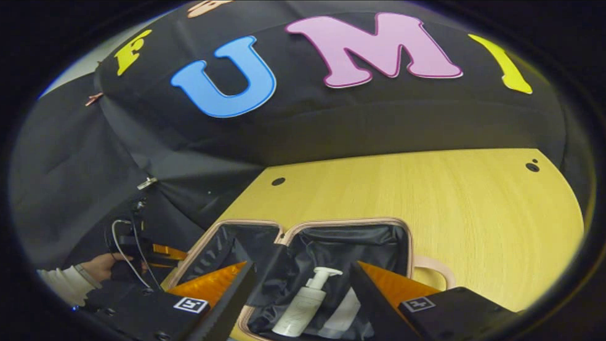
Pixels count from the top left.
**Question:** Can you tell if the spot at (x=301, y=110) is more than 300 mm away from the camera? Yes or no?
**Answer:** Yes

**Question:** At what distance from the camera does the white pump bottle at (x=301, y=307) appear, in mm?
**Answer:** 215 mm

**Question:** Is the small pink suitcase at (x=348, y=226) more than 600 mm from where the picture was taken? Yes or no?
**Answer:** No

**Question:** Work out how far the spot at (x=220, y=317) is from the camera's viewpoint. Give it in mm.
**Answer:** 53 mm

**Question:** Let me know whether the spot at (x=281, y=119) is farther from the camera than 1100 mm. Yes or no?
**Answer:** No

**Question:** Which is further into the scene, the spot at (x=196, y=87) or the spot at (x=210, y=295)?
**Answer:** The spot at (x=196, y=87)

**Question:** What's the straight distance from the small pink suitcase at (x=348, y=226) over to the white pump bottle at (x=301, y=307), in mm?
**Answer:** 191 mm

